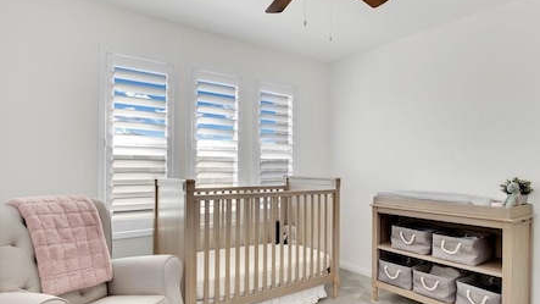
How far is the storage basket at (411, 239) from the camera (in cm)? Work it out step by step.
Endpoints: (390, 237), (431, 242)
Physical span: about 33.7 cm
Span in the image = sqrt((431 - 390)^2 + (242 - 237)^2) = 41 px
Focal length: about 350 px
Distance from the camera = focal length * physical span / span in the image = 350 * 33.7 / 41 = 287.7 cm
